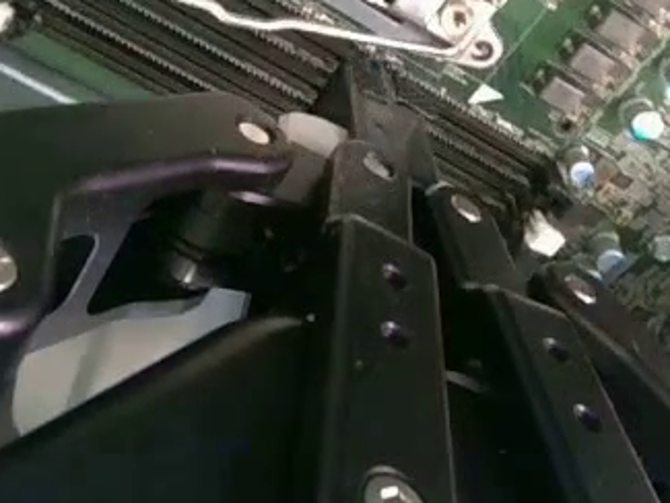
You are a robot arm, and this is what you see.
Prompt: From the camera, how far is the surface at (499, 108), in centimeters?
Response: Depth: 21.0 cm.

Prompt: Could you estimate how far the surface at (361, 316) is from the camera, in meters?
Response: Depth: 0.084 m.

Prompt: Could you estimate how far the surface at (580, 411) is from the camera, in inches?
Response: About 3.4 in.

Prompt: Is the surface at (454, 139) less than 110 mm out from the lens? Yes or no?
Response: No

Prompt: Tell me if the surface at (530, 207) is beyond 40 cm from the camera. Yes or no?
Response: No

